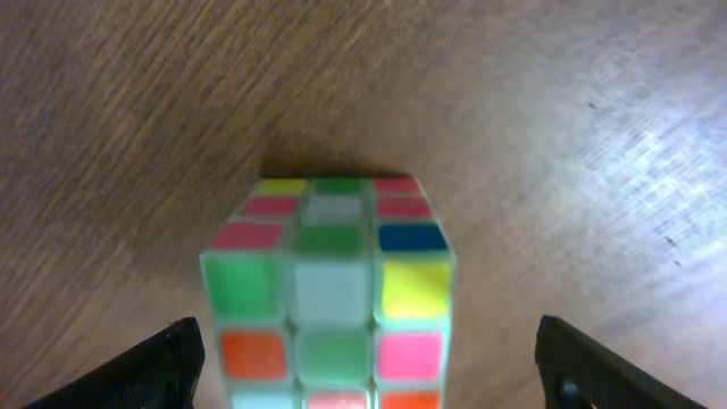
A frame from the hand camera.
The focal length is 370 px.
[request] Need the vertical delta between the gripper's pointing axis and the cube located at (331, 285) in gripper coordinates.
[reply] Moving 2.1 cm up aligns it.
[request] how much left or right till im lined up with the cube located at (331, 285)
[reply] 0.6 cm to the left to line up with the cube located at (331, 285).
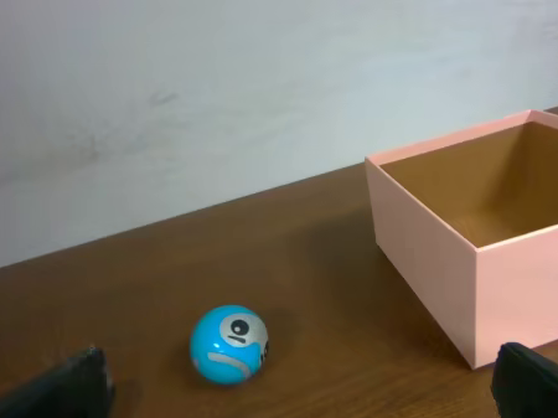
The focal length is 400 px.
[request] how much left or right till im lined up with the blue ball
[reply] 5.4 cm to the left to line up with the blue ball.
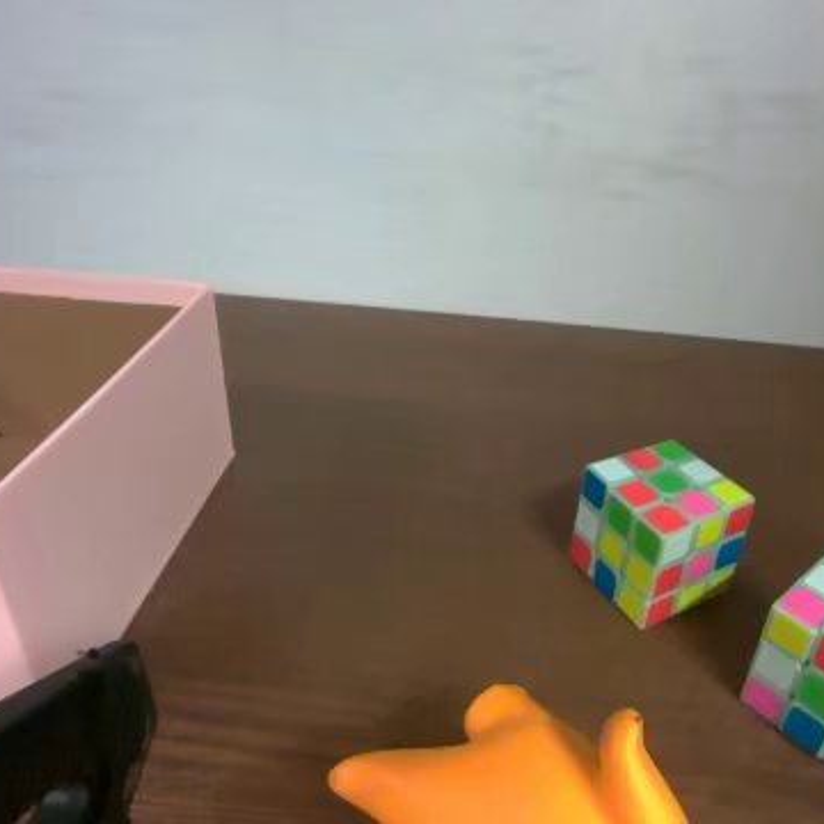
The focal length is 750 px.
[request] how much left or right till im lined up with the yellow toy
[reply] 0.2 cm to the right to line up with the yellow toy.
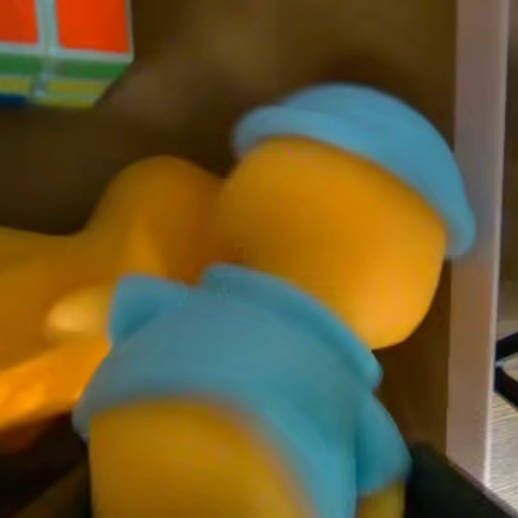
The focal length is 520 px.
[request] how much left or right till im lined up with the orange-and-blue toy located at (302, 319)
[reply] 0.6 cm to the right to line up with the orange-and-blue toy located at (302, 319).
